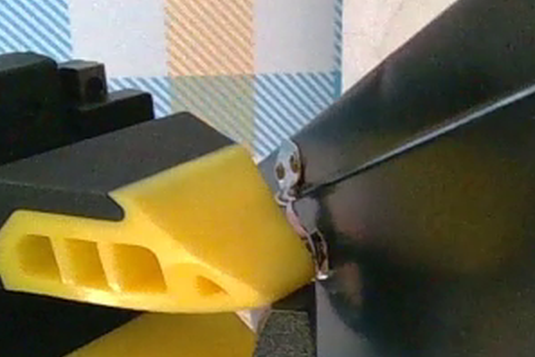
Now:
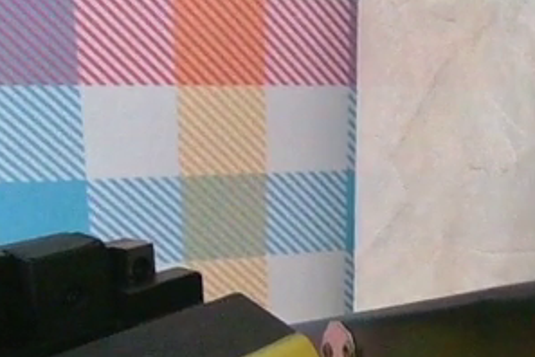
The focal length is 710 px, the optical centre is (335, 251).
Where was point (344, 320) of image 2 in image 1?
[294, 142]
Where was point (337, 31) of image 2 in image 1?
out of view
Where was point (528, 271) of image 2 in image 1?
hidden
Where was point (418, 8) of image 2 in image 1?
out of view
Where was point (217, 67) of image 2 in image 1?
out of view
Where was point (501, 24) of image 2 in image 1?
out of view
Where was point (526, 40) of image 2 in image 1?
out of view
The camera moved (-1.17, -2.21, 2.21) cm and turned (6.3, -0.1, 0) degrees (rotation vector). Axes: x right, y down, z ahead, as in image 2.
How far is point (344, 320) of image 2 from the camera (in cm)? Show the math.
Same point in image 1: (294, 142)
Lens distortion: small
With the camera's turn undone = (294, 142) rotated by (-6.3, 0.1, 0) degrees = (296, 221)
Parallax in y = 221 - 320 = -99 px
Pixels from centre = 221 - 251 = -30 px
Depth = (focal length * move down - pixels from centre * move ahead) / parallax = (710 * (-2.21) - (-30) * 2.21) / (-99) = (-1569.1 - (-66.3)) / (-99) = -1502.8 / (-99) = 15.2 cm
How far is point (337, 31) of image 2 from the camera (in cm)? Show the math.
Same point in image 1: out of view, so can't triangulate
Depth by eye ~ 71.1 cm
